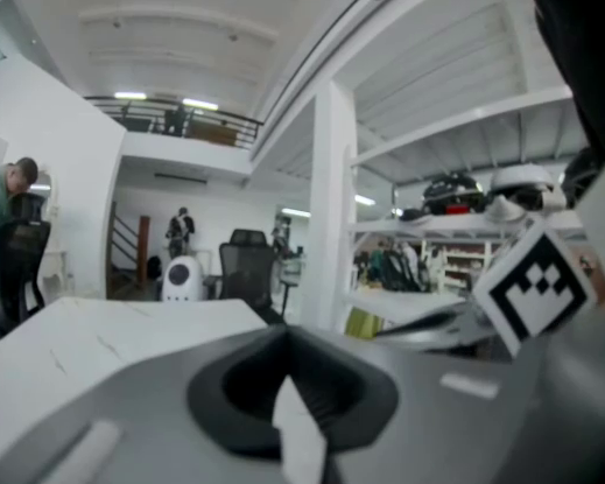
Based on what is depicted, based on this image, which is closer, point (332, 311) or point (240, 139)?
point (332, 311)

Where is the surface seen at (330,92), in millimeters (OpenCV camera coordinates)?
(237, -1126, 1091)

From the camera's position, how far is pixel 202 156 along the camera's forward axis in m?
2.627

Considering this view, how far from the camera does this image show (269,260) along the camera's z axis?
60.93 inches

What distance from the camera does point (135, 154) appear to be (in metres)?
2.028

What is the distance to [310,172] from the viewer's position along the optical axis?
11.387 ft

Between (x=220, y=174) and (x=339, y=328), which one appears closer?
(x=339, y=328)

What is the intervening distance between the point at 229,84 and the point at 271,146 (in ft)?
13.767

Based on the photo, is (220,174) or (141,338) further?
(220,174)

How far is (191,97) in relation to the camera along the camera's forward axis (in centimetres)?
410.3

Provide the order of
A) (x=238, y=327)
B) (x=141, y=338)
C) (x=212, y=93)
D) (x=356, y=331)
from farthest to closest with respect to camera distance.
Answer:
1. (x=212, y=93)
2. (x=356, y=331)
3. (x=238, y=327)
4. (x=141, y=338)

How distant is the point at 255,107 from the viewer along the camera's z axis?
13.590 feet

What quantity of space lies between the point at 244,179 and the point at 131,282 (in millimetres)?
3183

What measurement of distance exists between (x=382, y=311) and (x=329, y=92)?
151.5 cm

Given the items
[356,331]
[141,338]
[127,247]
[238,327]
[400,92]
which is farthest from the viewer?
[127,247]

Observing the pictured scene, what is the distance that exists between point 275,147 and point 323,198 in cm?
158.6

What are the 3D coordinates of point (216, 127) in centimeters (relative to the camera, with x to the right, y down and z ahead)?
(-165.9, -227.7, 284.1)

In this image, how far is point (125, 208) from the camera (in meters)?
2.726

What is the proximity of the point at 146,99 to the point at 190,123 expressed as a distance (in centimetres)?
115.3

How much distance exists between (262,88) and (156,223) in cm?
436.6

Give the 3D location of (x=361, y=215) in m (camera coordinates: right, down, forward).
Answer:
(1.843, -0.823, 5.311)

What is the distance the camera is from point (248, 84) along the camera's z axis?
13.194 ft

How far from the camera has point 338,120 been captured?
3.643 feet
